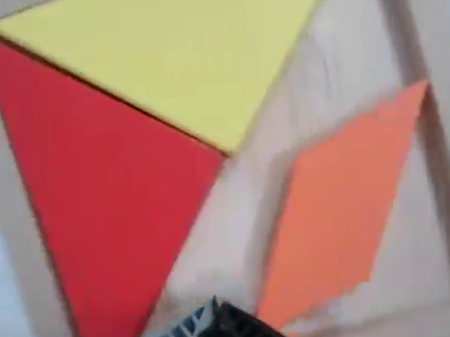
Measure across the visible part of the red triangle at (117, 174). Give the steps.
Physical size ≈ 4.7 cm
Endpoints: (33, 204), (204, 144)
Apparent size = √((204 - 33)² + (204 - 144)²) = 181 px
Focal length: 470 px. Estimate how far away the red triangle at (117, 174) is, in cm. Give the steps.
Depth = focal length × physical size / apparent size = 470 × 4.7 / 181 = 12.2 cm
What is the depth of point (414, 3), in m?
0.113
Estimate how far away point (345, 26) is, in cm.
11.6
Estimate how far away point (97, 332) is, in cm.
12.1
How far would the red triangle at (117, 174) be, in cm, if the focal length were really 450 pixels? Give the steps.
Depth = focal length × physical size / apparent size = 450 × 4.7 / 181 = 11.7 cm
